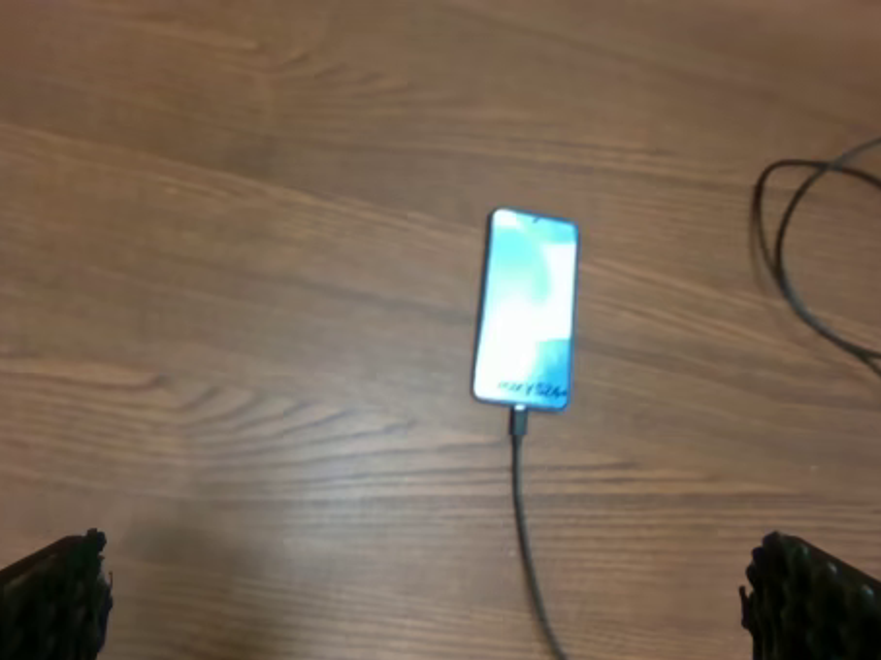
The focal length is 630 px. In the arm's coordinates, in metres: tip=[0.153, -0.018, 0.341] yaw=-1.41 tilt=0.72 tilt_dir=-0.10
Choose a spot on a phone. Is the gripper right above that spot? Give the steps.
Phone: pixel (521, 365)
Where the gripper would land: (289, 518)
Error right in the picture ~ 0.167 m
Error up in the picture ~ 0.114 m
Picture right, in the arm's axes = (cos(yaw), sin(yaw)) = (cos(-1.41), sin(-1.41)) = (0.160, -0.987)
Picture up, in the arm's axes = (-sin(yaw), cos(yaw)) = (0.987, 0.160)
Move = error right * picture right + error up * picture up = 0.167 * (0.160, -0.987) + 0.114 * (0.987, 0.160) = (0.139, -0.147) m
Goal = tip + move = (0.153, -0.018) + (0.139, -0.147) = (0.292, -0.165) m
Length of the move = sqrt(0.139**2 + (-0.147)**2) = 0.202 m
Lined up (within 0.02 m)? 0.202 >= 0.02, so no
